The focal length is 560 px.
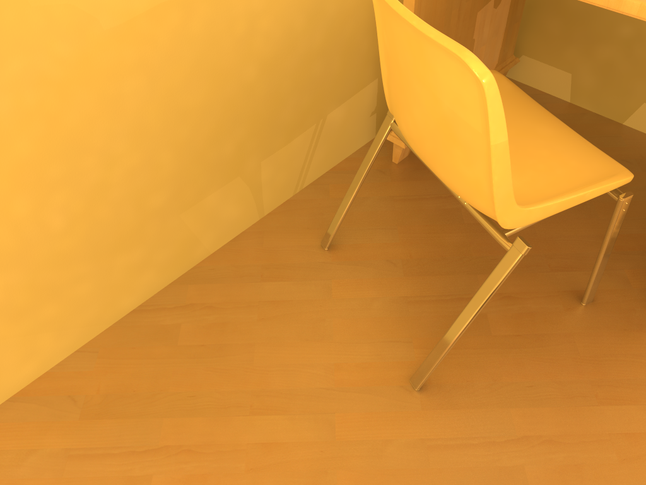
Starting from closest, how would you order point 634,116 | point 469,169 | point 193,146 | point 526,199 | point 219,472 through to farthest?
point 469,169 → point 526,199 → point 219,472 → point 193,146 → point 634,116

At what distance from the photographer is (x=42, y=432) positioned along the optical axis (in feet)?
4.23

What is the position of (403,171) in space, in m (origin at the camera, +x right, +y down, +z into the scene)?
(0.26, -0.23, 1.84)

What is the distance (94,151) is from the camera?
1.18 metres

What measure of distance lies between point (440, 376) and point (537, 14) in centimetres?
135

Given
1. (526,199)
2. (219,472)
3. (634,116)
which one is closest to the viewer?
(526,199)

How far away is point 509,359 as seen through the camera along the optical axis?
1364mm

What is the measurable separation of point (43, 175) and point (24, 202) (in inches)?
2.6

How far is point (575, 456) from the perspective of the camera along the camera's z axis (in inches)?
47.3

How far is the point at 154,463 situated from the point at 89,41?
883mm

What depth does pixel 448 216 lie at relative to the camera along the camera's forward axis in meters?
1.69

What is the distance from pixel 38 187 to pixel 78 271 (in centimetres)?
25

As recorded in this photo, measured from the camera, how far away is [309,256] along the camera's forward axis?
5.29 ft

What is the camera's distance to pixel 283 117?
1558 mm

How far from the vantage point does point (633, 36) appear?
69.5 inches

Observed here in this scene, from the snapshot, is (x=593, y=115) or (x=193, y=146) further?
(x=593, y=115)

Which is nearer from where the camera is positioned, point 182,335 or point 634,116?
point 182,335

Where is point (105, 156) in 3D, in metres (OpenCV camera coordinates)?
(-0.47, -0.18, 1.20)

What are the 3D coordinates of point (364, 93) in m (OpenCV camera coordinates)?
(0.13, -0.47, 1.78)

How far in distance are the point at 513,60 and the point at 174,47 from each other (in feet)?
4.40

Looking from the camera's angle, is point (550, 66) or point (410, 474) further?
point (550, 66)

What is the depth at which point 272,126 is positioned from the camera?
1.54 meters

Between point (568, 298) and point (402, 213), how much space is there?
0.52 m
